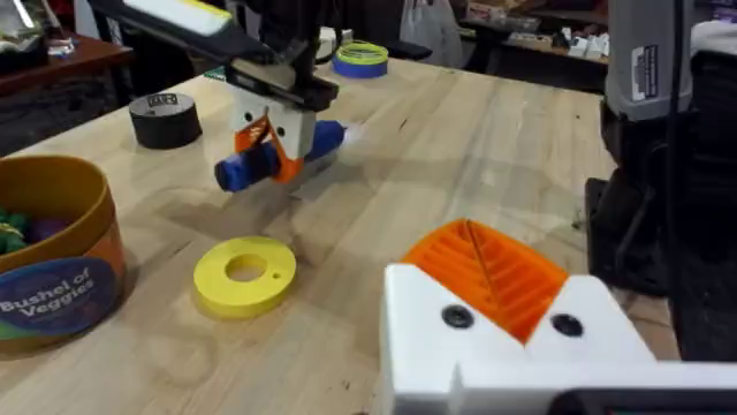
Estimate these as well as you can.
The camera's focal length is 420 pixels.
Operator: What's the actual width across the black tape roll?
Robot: 0.081 m wide.
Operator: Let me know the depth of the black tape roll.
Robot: Somewhere near 0.550 m.
